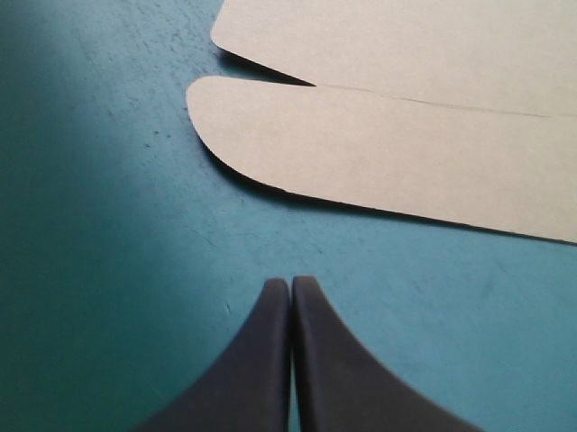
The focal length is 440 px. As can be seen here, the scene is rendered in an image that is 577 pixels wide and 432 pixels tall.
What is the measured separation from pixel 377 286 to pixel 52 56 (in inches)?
13.48

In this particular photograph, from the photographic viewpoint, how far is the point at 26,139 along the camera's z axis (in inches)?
13.45

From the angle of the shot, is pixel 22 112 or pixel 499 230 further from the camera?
pixel 22 112

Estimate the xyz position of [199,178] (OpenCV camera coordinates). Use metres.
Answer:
(-0.058, -0.010, 0.305)

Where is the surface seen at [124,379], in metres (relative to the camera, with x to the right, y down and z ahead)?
(-0.084, 0.098, 0.237)

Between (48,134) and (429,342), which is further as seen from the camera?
(48,134)

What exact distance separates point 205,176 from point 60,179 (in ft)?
0.339

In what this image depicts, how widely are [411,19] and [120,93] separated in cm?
24.9

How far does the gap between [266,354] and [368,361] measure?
0.059 feet

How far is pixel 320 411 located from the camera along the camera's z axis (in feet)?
0.203

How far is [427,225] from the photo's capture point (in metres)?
0.270

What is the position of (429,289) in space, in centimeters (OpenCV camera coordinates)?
(8.0, 5.3, 24.8)

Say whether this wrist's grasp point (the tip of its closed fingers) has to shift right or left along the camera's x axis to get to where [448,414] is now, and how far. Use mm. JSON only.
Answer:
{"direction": "right", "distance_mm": 21}

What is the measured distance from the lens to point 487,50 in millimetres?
349

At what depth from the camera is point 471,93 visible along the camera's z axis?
1.069 feet

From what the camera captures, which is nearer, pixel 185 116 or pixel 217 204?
pixel 217 204

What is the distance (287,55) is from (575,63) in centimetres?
21.6

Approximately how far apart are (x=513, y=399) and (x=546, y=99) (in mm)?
207

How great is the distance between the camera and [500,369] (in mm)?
222

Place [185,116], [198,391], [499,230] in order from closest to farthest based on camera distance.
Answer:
[198,391]
[499,230]
[185,116]

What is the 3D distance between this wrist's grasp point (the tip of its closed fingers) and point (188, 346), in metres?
0.144

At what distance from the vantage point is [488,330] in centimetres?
23.3

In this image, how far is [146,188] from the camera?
305 mm

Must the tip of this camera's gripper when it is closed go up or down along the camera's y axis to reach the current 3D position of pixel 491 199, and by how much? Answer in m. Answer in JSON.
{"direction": "up", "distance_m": 0.028}

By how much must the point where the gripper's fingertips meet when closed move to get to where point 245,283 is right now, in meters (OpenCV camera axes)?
(-0.024, 0.021, 0.140)

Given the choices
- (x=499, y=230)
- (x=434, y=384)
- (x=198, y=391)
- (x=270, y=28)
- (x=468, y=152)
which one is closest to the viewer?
(x=198, y=391)

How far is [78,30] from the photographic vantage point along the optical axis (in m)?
0.415
